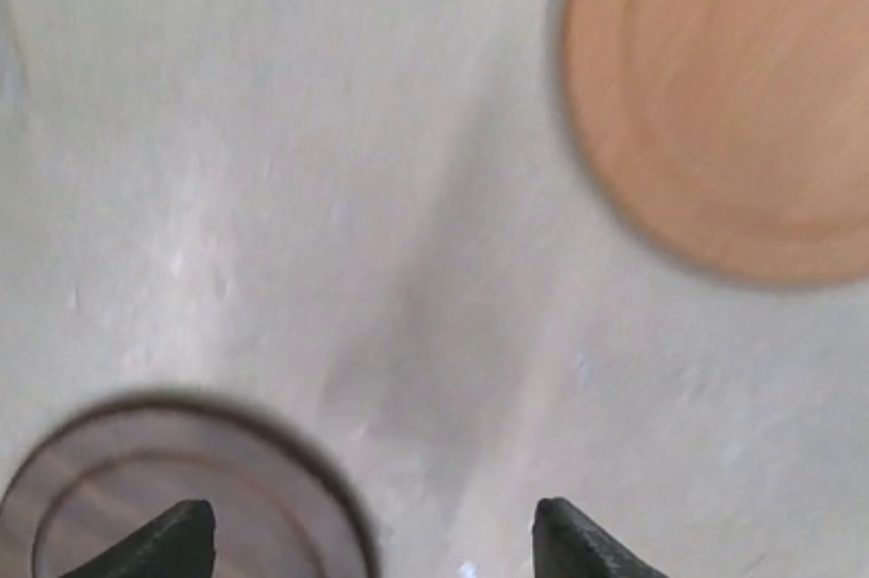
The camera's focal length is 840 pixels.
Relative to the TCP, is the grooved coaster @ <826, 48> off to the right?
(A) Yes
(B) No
(A)
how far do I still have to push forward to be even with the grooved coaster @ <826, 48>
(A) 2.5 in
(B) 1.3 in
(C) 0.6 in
(A)
